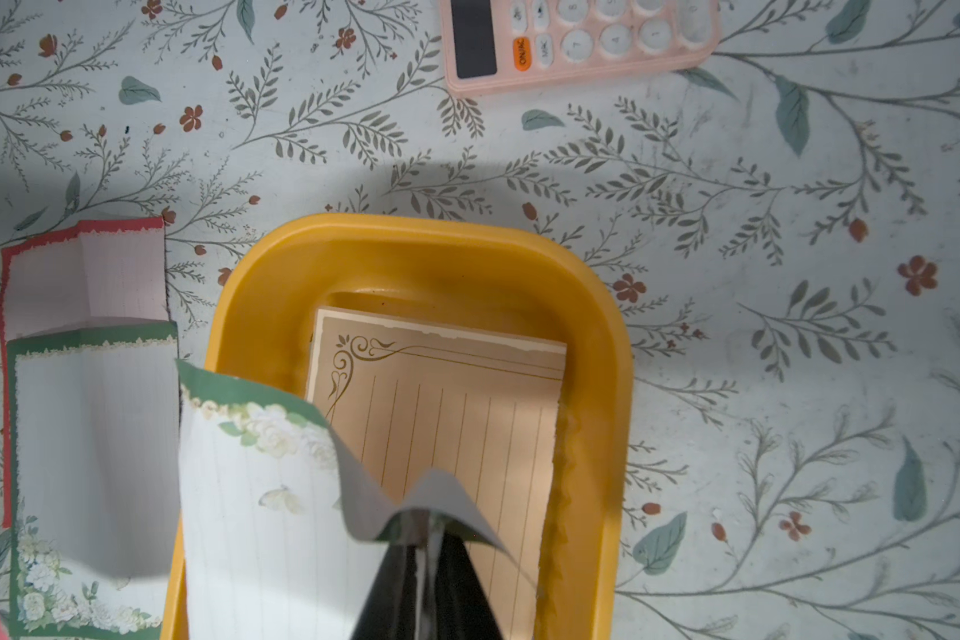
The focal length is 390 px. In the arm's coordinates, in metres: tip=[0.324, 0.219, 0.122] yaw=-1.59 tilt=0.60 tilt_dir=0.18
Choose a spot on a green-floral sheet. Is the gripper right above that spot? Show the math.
Green-floral sheet: at (254, 536)
Going straight down, the gripper lands at: (433, 558)
Offset right in the image ≈ -0.055 m
Offset up in the image ≈ -0.002 m
Image right, in the arm's axes = (cos(yaw), sin(yaw)) = (cos(-1.59), sin(-1.59)) = (-0.019, -1.000)
Image up, in the arm's axes = (-sin(yaw), cos(yaw)) = (1.000, -0.019)
Move = offset right × image right + offset up × image up = -0.055 × (-0.019, -1.000) + (-0.002) × (1.000, -0.019) = (-0.001, 0.055) m
Target = tip + move = (0.324, 0.219) + (-0.001, 0.055) = (0.323, 0.274) m
Distance to move = √((-0.001)² + 0.055²) = 0.055 m
Lined up (within 0.02 m)? 0.055 ≥ 0.02, so no
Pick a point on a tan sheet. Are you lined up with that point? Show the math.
Tan sheet: at (468, 417)
Going straight down, the gripper lands at: (433, 558)
Offset right in the image ≈ 0.004 m
Offset up in the image ≈ 0.025 m
Image right, in the arm's axes = (cos(yaw), sin(yaw)) = (cos(-1.59), sin(-1.59)) = (-0.019, -1.000)
Image up, in the arm's axes = (-sin(yaw), cos(yaw)) = (1.000, -0.019)
Move = offset right × image right + offset up × image up = 0.004 × (-0.019, -1.000) + 0.025 × (1.000, -0.019) = (0.025, -0.004) m
Target = tip + move = (0.324, 0.219) + (0.025, -0.004) = (0.349, 0.215) m
Distance to move = √(0.025² + (-0.004)²) = 0.025 m
Lined up (within 0.02 m)? 0.025 ≥ 0.02, so no
